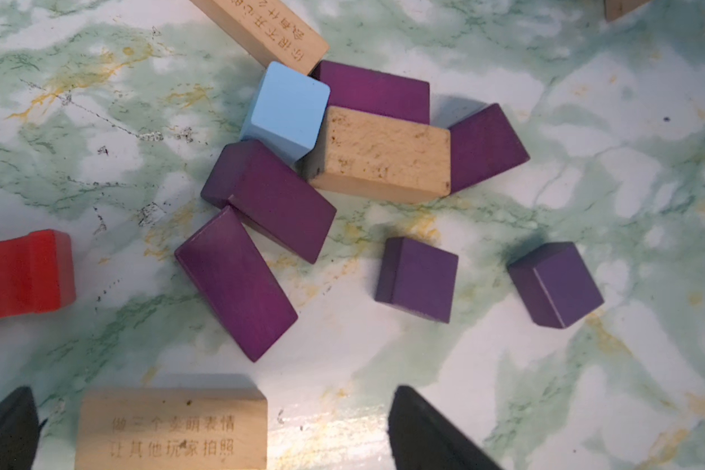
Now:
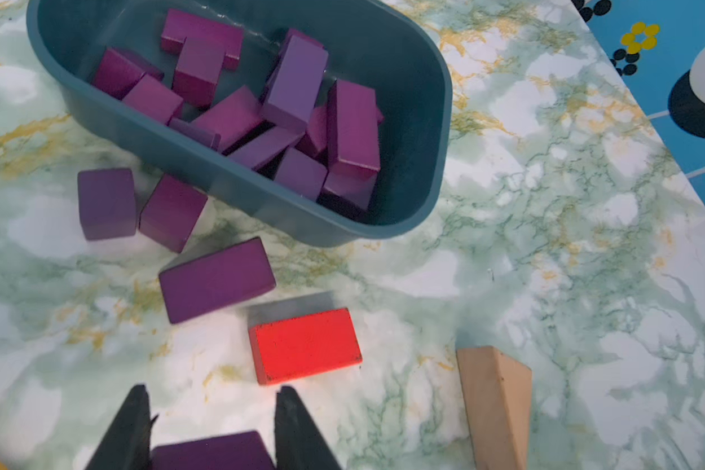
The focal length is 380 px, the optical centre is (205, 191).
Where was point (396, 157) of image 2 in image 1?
out of view
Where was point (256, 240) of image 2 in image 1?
out of view
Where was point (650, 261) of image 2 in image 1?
out of view
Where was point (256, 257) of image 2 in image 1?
out of view
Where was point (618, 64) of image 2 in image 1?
out of view
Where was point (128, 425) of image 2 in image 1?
on the gripper
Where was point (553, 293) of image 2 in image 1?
out of view
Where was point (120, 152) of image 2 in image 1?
out of view
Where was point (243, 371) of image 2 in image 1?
out of view
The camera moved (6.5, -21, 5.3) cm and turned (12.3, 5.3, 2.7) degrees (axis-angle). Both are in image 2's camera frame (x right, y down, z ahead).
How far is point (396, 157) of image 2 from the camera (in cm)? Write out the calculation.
Match in image 1: out of view, so can't triangulate
Depth by eye ≈ 25.9 cm
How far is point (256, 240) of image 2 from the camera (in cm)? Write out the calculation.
Match in image 1: out of view, so can't triangulate
Depth by eye ≈ 22.2 cm
